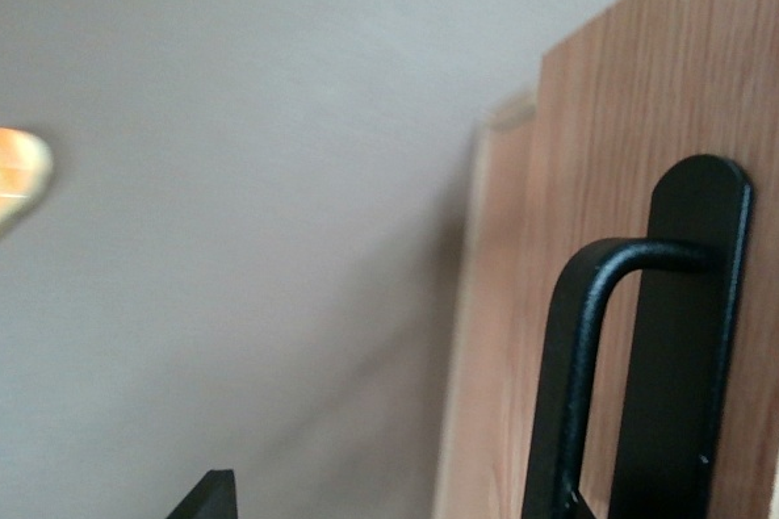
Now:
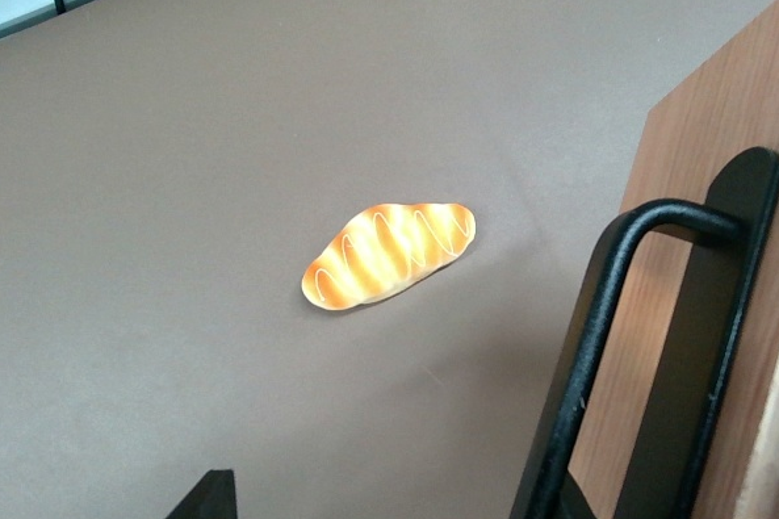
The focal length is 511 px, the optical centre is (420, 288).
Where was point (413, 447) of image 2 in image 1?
[68, 431]
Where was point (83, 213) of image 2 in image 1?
out of view
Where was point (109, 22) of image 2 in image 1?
out of view
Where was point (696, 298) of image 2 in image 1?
moved
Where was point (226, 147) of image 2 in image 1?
out of view
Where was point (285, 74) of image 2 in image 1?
out of view
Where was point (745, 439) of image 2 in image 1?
moved
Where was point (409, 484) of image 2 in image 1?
[77, 471]
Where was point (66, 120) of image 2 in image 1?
out of view
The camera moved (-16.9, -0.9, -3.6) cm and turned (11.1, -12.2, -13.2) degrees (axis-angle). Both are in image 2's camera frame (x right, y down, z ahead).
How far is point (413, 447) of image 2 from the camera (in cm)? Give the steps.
Same point in image 1: (68, 431)
Lens distortion: small
Corrected for the turn = (68, 431) rotated by (-11.1, 12.2, 13.2) degrees = (163, 450)
Disparity in x = 163 - 413 = -250 px
Pixels from centre = 163 - 420 = -257 px
Depth = (focal length * move right - pixels from centre * move ahead) / disparity = (511 * (-16.9) - (-257) * (-3.6)) / (-250) = (-8635.9 - 925.2) / (-250) = -9561.1 / (-250) = 38.2 cm
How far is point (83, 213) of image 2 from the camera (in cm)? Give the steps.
Same point in image 1: out of view, so can't triangulate
Depth by eye ≈ 38.6 cm
